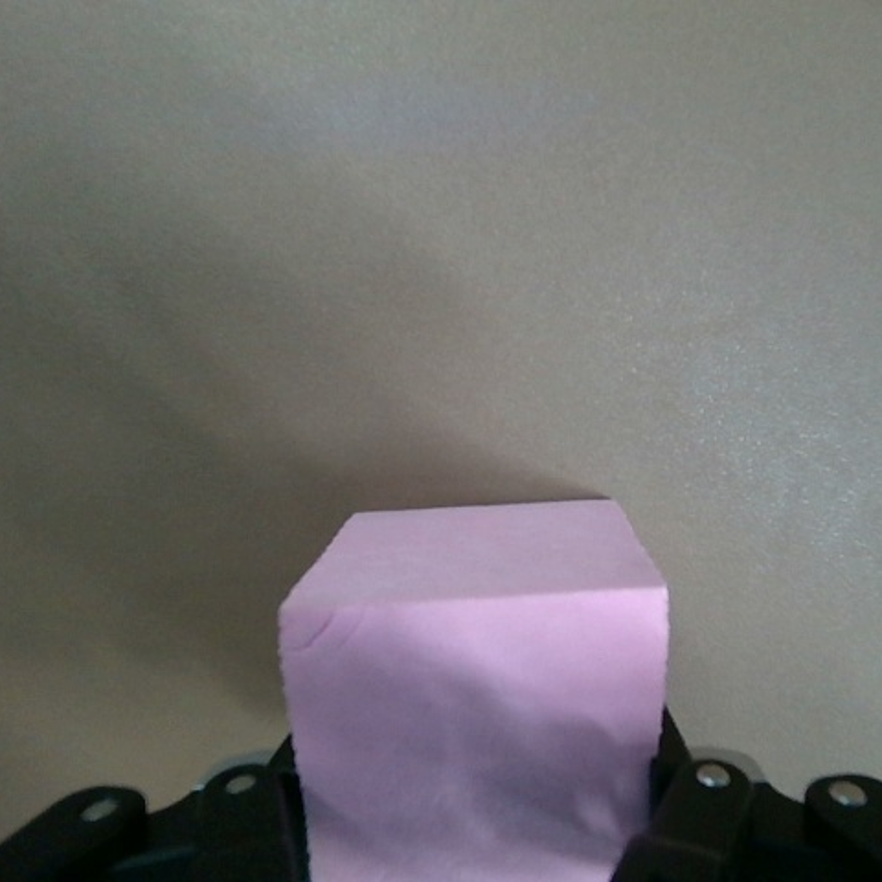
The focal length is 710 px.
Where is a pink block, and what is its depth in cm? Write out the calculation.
Pixel: (474, 651)
Endpoints: (285, 691), (664, 691)
Size in pixels = 664 - 285 = 379 px
Actual size ≈ 5.9 cm
Depth = focal length · actual size / size in pixels = 710 · 5.9 / 379 = 11.1 cm
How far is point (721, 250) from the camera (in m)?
0.16
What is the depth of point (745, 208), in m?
0.16
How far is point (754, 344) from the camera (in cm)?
16.5
